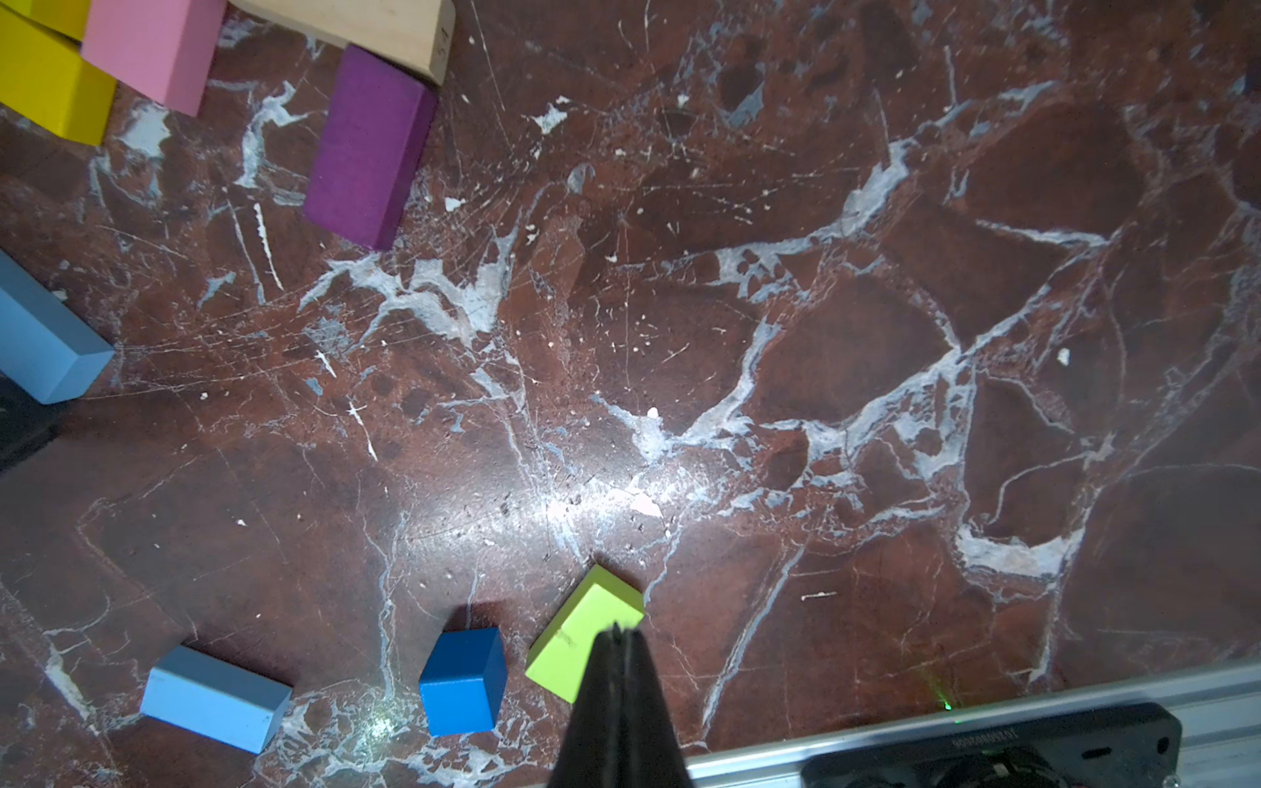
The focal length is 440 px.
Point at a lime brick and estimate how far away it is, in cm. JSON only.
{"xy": [601, 603], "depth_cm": 20.9}
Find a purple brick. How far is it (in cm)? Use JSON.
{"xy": [383, 108], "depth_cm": 16.2}
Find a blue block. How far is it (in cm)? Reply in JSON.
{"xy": [221, 701], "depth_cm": 21.9}
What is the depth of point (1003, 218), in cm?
18.6
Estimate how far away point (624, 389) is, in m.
0.200
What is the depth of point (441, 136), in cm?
17.6
